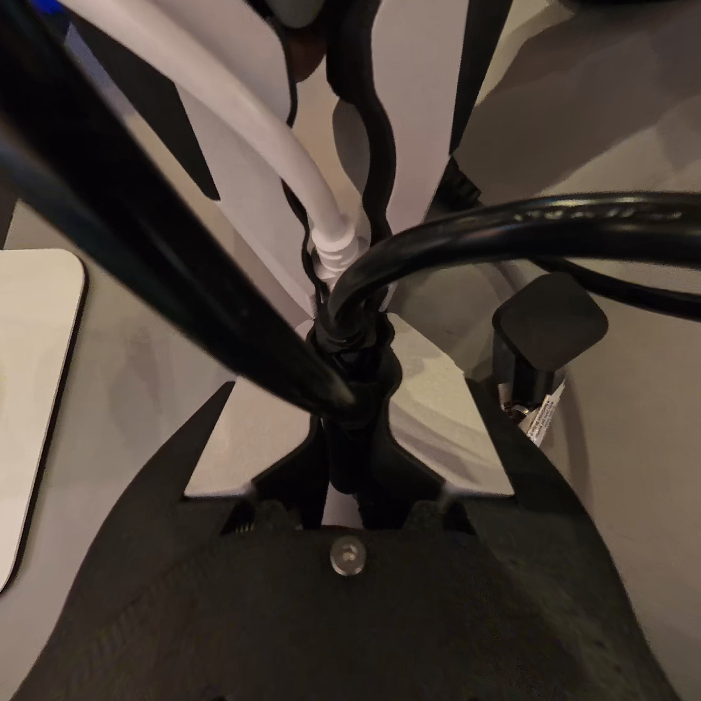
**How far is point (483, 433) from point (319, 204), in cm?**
I'd say 7.5 cm.

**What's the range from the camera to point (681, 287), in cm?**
Maybe 15.3 cm.

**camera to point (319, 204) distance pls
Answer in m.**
Point (319, 204) sits about 0.082 m away.

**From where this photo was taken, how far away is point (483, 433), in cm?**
Around 7.5 cm.

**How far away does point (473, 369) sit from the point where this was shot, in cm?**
Its depth is about 16.0 cm.

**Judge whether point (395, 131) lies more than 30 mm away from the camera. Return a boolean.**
True

